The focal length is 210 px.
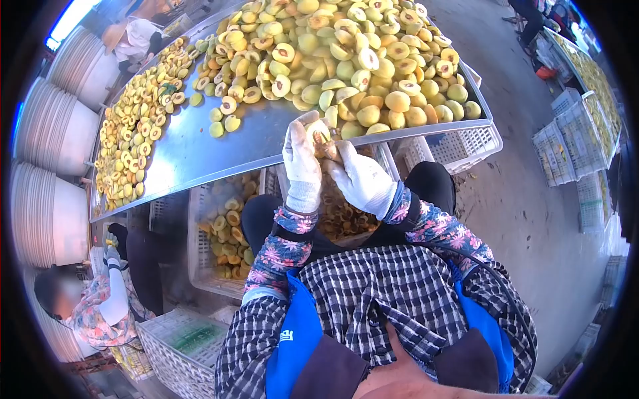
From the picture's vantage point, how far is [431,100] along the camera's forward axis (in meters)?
0.45

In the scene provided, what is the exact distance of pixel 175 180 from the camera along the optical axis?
598 mm

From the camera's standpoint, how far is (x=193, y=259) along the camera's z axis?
2.213ft

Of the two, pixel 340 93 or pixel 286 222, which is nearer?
pixel 286 222

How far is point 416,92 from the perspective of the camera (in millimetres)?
428

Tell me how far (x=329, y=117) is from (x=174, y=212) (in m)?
1.00

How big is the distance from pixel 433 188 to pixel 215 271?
0.88 meters

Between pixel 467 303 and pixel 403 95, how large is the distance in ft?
1.42

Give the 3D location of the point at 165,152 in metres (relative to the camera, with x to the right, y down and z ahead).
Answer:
(-0.633, -0.159, 0.635)

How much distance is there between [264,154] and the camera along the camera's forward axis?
0.53 metres

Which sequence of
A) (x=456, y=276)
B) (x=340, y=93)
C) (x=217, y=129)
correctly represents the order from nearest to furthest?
1. (x=456, y=276)
2. (x=340, y=93)
3. (x=217, y=129)

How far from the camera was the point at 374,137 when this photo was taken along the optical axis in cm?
45.2

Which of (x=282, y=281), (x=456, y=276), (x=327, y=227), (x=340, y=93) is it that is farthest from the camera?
(x=327, y=227)

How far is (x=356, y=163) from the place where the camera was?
0.30 m

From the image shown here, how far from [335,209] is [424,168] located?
1.112 feet

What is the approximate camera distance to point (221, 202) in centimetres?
72.8

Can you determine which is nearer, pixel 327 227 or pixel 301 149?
pixel 301 149

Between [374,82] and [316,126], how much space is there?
0.28 metres

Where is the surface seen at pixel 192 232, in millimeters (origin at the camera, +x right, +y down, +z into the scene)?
(-521, 165, 686)

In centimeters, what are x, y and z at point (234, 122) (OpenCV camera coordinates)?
(-26.6, -20.9, 55.5)

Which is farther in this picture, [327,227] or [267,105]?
[327,227]

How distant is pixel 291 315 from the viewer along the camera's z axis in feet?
0.79

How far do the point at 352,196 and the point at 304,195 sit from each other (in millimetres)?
73
